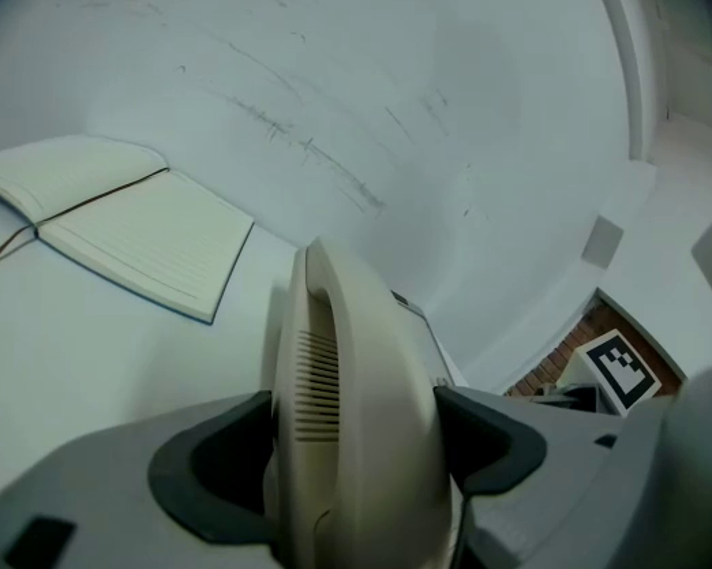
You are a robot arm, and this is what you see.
Does the point at (448,395) sit beyond the 5 cm mark from the camera? (Y/N) -> Y
Please tell me the depth of the point at (266,228) as seen from the camera. -> 30.5 cm
How far is the point at (448,395) to the point at (472,138)? -> 43.5 cm
Checking: how far is the point at (175,370) from my camera right now? -> 8.6 cm
